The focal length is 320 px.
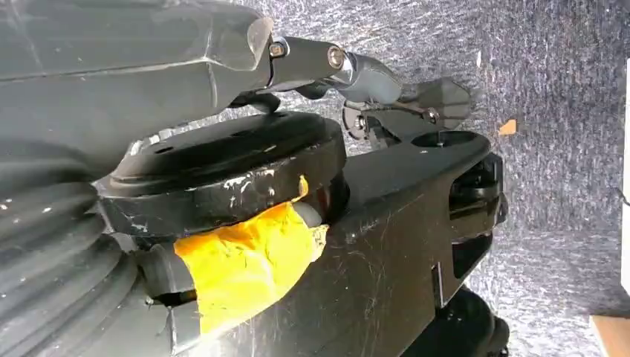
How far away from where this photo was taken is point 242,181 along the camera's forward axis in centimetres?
10.4

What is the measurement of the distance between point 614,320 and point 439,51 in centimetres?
59.4

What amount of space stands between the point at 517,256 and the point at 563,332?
19.9 cm

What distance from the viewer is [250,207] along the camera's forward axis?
10.6cm

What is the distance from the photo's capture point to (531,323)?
668mm

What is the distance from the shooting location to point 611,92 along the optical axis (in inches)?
18.25

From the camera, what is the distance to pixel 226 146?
0.382 ft

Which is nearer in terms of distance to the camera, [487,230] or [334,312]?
[334,312]

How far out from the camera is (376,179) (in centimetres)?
17.0

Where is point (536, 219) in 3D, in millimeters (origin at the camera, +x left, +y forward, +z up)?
(-397, 578, -73)

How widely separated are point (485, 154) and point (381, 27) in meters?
0.428

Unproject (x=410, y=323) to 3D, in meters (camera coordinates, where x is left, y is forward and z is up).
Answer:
(-0.048, 0.168, -0.076)

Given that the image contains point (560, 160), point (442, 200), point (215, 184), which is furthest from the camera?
point (560, 160)

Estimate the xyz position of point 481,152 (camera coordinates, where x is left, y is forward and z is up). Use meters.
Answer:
(-0.101, 0.199, 0.017)

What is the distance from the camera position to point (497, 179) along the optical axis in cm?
21.0

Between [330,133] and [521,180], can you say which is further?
[521,180]

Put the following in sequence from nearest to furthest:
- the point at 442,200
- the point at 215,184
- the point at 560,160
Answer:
the point at 215,184 < the point at 442,200 < the point at 560,160

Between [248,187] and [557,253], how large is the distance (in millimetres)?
685

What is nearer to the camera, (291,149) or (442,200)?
(291,149)

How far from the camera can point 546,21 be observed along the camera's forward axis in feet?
1.508

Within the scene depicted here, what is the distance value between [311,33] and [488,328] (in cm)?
55.0

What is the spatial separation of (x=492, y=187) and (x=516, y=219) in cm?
46.9

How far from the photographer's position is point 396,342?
0.531ft
